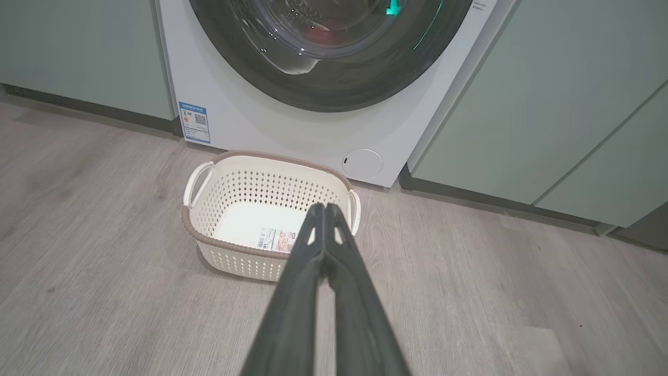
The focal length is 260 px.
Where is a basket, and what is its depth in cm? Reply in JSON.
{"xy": [261, 188], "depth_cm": 61.9}
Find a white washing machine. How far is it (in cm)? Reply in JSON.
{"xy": [311, 79], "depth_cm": 52.7}
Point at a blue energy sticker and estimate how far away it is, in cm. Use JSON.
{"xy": [193, 113], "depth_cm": 65.8}
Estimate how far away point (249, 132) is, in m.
0.684
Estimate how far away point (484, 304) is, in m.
0.606
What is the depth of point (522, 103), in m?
0.564
